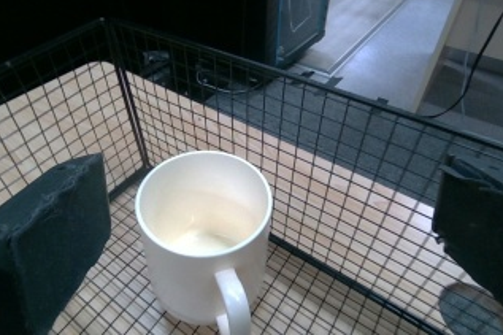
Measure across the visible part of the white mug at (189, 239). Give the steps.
Actual size ≈ 7.2 cm
Opposite edges: (141, 234), (267, 247)
Size in pixels = sqrt((267 - 141)^2 + (247 - 234)^2) = 127 px
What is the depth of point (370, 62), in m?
1.77
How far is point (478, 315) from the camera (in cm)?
24.8
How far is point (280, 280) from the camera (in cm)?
26.8
